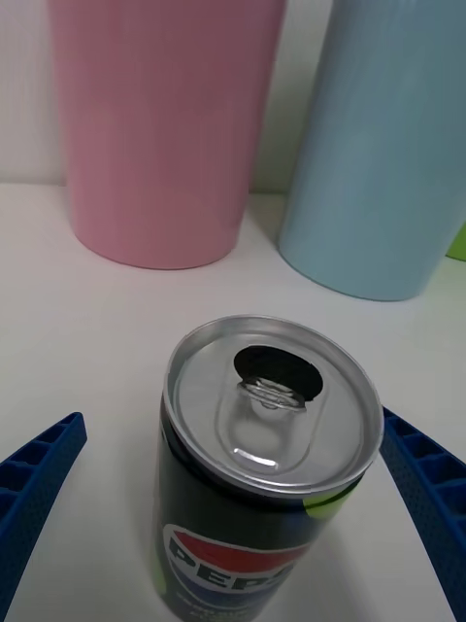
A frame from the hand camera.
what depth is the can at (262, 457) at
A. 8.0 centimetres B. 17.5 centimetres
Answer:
A
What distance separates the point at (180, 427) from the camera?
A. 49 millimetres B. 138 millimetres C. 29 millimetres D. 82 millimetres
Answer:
D
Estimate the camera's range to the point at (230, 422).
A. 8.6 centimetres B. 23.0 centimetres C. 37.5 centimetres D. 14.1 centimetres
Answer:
A
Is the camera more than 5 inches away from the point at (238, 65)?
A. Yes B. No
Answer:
A
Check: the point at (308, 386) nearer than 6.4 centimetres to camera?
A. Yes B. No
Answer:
B
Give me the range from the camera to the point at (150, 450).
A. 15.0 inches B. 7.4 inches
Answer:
B
